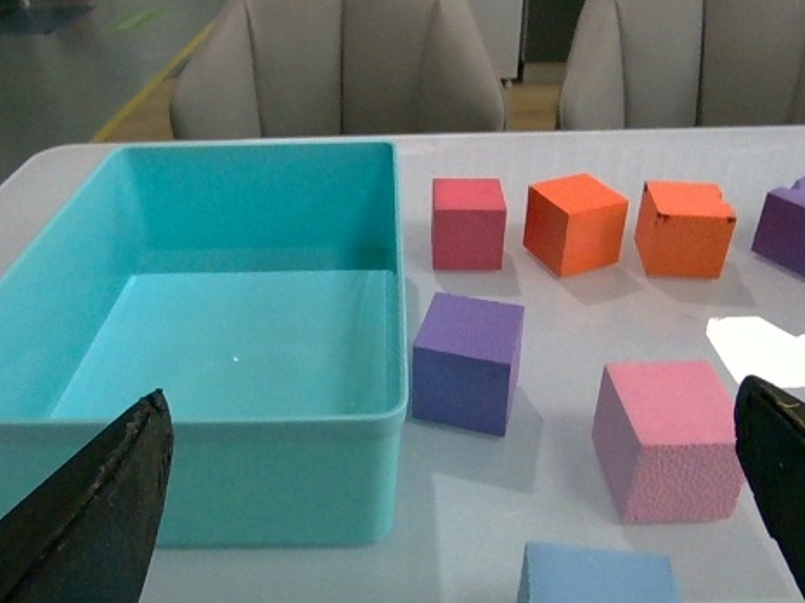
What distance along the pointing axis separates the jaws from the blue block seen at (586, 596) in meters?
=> approximately 0.085 meters
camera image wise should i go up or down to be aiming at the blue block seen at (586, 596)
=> down
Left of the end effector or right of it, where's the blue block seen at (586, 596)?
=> right
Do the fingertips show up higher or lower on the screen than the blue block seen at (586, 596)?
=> higher
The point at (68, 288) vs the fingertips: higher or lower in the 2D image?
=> higher
